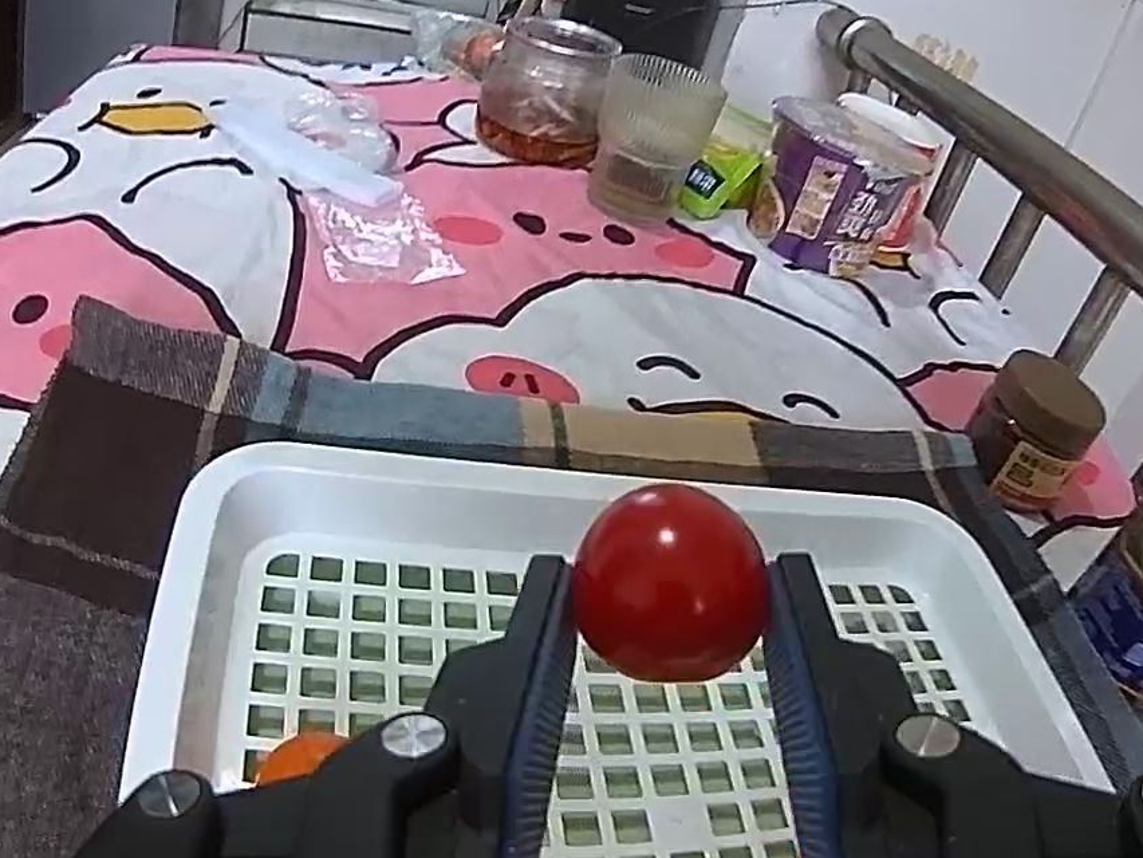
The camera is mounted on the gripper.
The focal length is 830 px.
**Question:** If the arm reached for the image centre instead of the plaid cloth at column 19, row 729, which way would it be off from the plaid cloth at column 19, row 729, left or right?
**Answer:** right

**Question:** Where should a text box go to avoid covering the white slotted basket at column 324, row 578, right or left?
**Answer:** right

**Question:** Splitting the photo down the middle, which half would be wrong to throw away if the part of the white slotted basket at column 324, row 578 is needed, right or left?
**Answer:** left

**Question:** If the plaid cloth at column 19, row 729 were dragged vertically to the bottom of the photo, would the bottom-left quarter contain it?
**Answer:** yes

